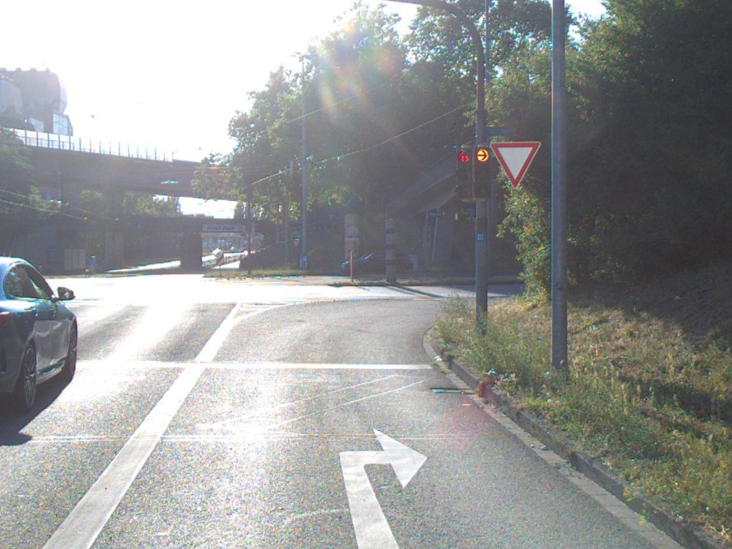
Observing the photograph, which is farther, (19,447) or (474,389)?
(474,389)

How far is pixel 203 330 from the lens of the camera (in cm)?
2074

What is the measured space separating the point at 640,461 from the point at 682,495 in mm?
1313

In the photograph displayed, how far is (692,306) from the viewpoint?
1467 cm

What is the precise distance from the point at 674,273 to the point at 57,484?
41.4 ft

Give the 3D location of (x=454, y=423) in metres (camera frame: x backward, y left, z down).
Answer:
(-9.82, -0.80, 1.30)

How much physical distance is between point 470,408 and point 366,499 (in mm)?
4052

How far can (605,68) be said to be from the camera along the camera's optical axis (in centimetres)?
1954

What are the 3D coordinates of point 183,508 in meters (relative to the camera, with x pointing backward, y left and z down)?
(-6.59, 1.11, 1.36)

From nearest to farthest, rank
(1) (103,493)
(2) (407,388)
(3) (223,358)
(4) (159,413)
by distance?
(1) (103,493) → (4) (159,413) → (2) (407,388) → (3) (223,358)

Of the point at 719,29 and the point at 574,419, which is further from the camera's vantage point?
the point at 719,29

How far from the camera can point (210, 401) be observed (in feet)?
36.6

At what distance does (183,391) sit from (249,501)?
17.8 ft

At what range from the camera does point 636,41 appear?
62.7ft

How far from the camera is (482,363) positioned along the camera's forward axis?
12.6 m

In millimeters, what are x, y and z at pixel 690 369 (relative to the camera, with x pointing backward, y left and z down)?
(-11628, -3530, 979)

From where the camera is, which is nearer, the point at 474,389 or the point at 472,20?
the point at 474,389

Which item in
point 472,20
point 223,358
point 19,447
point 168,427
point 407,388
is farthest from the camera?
point 472,20

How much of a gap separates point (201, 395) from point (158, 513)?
5135 millimetres

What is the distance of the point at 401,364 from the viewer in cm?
1503

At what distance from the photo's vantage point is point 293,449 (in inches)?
335

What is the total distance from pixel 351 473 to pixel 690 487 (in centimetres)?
235

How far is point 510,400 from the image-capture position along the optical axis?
1068cm
